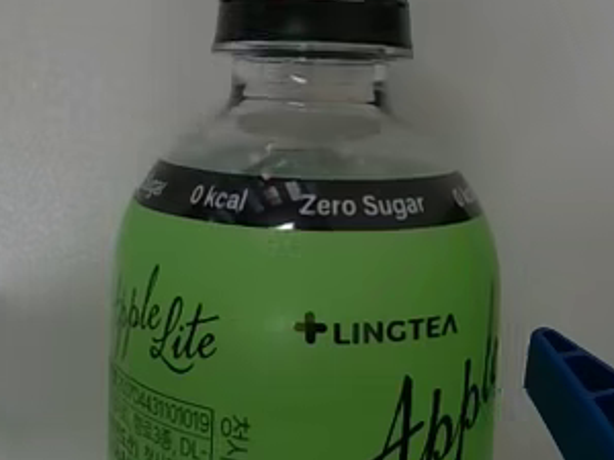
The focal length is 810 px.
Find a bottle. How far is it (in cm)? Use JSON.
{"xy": [299, 454], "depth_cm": 10.5}
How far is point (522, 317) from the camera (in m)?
0.17
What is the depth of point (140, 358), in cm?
11.5
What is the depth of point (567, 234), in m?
0.17
